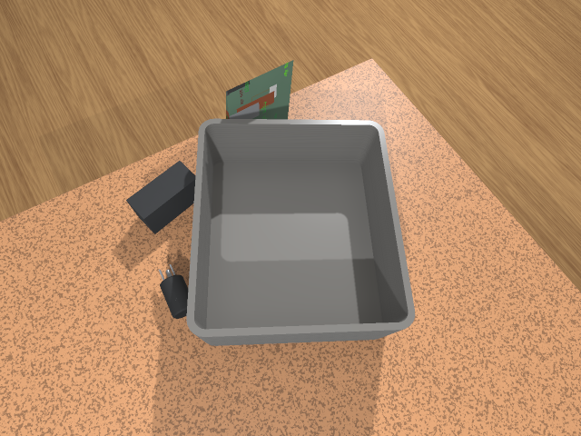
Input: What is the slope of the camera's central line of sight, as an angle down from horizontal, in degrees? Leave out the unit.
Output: 66
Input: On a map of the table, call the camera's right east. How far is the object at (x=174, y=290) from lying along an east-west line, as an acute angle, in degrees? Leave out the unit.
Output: 62
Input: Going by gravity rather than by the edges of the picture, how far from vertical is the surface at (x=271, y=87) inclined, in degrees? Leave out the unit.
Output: 0
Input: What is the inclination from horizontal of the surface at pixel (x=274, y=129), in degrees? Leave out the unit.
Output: 90
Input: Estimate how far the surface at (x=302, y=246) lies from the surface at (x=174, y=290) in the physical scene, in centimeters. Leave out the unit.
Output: 15.8
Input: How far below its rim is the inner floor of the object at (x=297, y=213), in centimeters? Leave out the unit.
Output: 8.3
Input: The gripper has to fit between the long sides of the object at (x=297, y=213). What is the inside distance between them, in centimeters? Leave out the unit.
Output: 20.1
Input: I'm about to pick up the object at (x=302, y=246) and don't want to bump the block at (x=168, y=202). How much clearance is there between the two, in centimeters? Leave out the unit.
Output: 0.5
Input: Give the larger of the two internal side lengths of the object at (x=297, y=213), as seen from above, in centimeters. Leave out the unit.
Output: 22.7
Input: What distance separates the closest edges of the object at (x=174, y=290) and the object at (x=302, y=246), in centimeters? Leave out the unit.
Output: 0.4
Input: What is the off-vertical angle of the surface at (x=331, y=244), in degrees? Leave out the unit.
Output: 90
